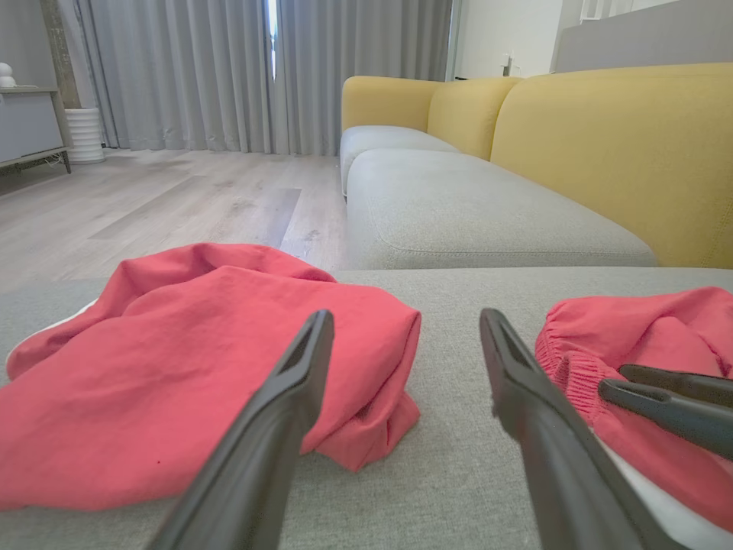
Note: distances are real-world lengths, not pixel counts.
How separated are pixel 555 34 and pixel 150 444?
2028mm

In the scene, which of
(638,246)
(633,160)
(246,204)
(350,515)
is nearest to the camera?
(350,515)

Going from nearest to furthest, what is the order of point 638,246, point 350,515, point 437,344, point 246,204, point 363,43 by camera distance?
point 350,515 → point 437,344 → point 638,246 → point 246,204 → point 363,43

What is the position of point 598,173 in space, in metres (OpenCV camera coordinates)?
(0.577, -0.253, 0.880)

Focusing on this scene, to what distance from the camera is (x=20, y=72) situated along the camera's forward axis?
2447mm

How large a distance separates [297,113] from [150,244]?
2293 millimetres

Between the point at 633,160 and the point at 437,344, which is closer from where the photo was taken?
the point at 437,344

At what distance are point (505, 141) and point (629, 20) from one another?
1.778ft

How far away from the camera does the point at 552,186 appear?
3.556 feet

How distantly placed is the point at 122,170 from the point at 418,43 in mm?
2447

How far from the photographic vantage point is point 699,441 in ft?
0.429

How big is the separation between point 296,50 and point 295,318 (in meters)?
3.505

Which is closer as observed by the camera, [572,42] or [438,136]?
[572,42]

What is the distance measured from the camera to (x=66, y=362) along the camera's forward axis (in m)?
0.193

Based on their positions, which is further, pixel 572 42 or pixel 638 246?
pixel 572 42

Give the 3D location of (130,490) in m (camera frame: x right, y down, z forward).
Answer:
(-0.096, 0.088, 0.154)

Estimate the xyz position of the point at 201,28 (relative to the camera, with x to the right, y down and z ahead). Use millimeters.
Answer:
(-1278, -1916, 3055)

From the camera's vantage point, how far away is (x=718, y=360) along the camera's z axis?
20.0 centimetres

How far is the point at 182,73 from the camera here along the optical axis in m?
3.175

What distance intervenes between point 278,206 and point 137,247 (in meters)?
0.707

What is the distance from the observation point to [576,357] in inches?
7.88

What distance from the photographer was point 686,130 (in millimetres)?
645

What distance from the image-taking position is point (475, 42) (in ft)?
8.312
